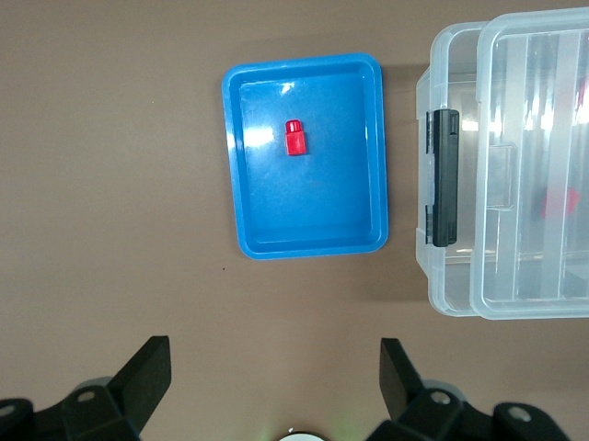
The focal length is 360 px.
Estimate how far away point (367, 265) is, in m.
0.661
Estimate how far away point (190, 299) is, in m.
0.684
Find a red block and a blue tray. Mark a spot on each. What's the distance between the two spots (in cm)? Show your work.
Red block: pixel (294, 139), depth: about 60.0 cm
Blue tray: pixel (234, 163), depth: about 61.5 cm
Offset across the image: about 11.2 cm
Depth offset = 61.5 - 60.0 = 1.5 cm
Total distance = sqrt(offset across the image^2 + depth offset^2) = sqrt(11.2^2 + 1.5^2) = 11.3 cm
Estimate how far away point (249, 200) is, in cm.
64.5
